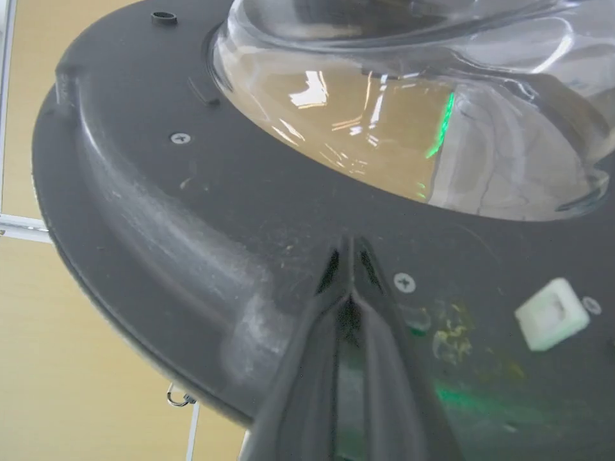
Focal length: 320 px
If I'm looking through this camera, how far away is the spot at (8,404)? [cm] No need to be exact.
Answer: Roughly 79 centimetres
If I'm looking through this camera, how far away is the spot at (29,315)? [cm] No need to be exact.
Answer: Roughly 79 centimetres
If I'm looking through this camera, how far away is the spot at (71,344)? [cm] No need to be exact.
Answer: Roughly 80 centimetres
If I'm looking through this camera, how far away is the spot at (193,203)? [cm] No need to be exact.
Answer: Roughly 13 centimetres
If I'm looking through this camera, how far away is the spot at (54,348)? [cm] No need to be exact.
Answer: Roughly 80 centimetres
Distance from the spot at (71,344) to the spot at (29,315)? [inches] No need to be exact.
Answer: Roughly 5 inches
